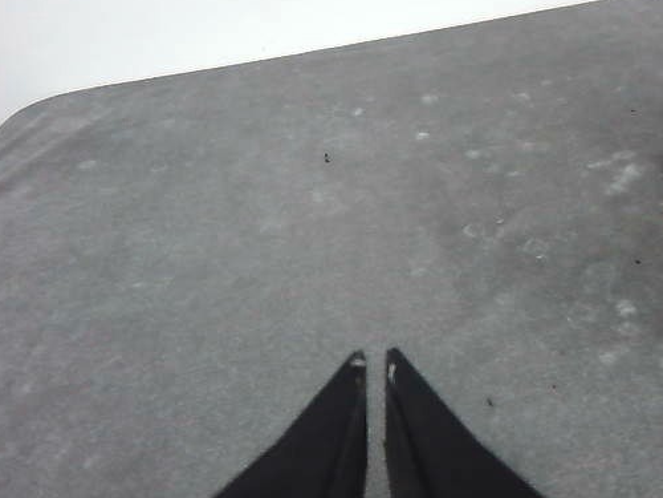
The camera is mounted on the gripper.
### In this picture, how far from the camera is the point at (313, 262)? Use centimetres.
approximately 36.5 centimetres

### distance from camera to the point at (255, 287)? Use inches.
approximately 14.0 inches

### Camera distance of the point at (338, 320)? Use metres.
approximately 0.319 metres

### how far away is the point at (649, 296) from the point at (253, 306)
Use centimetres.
approximately 20.6 centimetres

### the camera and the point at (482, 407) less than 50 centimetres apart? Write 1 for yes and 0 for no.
1

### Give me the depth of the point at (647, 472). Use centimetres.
approximately 21.9 centimetres

